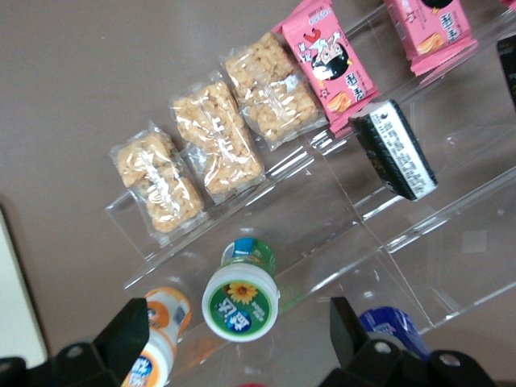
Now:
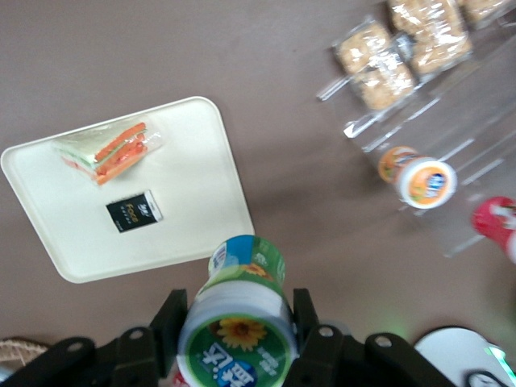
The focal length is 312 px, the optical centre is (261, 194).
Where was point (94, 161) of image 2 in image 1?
out of view
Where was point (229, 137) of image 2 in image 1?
[18, 239]
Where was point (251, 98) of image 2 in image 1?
[42, 198]
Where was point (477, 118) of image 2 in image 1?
[307, 244]
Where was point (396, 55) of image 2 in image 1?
[176, 170]
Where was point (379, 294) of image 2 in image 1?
out of view
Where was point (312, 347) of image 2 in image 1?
on the gripper
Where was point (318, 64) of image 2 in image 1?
[115, 167]
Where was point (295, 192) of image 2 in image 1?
[98, 310]
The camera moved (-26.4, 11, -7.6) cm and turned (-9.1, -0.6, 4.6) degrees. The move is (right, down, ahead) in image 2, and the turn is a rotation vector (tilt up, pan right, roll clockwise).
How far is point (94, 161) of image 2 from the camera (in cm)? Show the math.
In image 1: out of view, so can't triangulate
Estimated depth ≈ 40.4 cm
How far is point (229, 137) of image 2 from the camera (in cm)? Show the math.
In image 1: (18, 239)
Lens distortion: small
Without the rotation = (18, 239) rotated by (9.1, 0.6, -4.6) degrees = (29, 208)
Disparity in x = 29 - 229 = -200 px
Pixels from centre = 29 - 261 = -232 px
Depth = (focal length * move right - pixels from centre * move ahead) / disparity = (312 * (-26.4) - (-232) * (-7.6)) / (-200) = (-8236.8 - 1763.2) / (-200) = -10000 / (-200) = 50.0 cm
